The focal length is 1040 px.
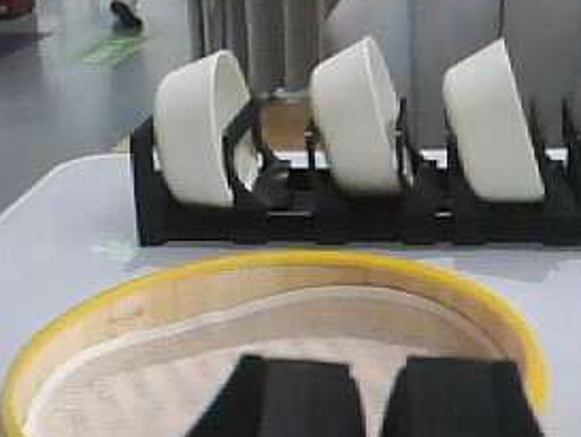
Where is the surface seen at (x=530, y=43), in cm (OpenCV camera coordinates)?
(35.9, -26.1, 153.1)

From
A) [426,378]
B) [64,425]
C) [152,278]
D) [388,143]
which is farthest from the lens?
[388,143]

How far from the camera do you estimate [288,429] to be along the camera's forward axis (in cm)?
9.9

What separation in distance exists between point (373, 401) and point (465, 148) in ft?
0.858

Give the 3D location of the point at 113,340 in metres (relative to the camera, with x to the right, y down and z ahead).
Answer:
(-0.084, 0.058, 0.508)

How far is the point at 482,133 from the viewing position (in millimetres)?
675

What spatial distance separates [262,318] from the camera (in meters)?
0.537

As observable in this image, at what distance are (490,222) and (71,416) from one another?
1.093 ft

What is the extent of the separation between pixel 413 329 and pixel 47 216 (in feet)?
1.276

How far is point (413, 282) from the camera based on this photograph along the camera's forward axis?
0.511m

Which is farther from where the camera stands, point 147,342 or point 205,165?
point 205,165

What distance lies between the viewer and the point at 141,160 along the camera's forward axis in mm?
722

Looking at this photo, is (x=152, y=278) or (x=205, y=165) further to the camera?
(x=205, y=165)

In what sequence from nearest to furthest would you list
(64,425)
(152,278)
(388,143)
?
(64,425) < (152,278) < (388,143)

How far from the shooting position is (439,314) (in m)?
0.500

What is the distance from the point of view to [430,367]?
0.112 metres

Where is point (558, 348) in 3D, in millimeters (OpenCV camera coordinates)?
(147, 71, 562)

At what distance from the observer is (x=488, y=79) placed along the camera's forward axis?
680 millimetres

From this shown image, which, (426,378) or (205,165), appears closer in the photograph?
(426,378)

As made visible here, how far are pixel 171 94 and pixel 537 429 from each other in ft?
2.093

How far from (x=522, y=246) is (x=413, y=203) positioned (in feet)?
0.260

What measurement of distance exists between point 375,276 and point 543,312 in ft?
0.446

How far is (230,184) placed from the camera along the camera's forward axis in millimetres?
720
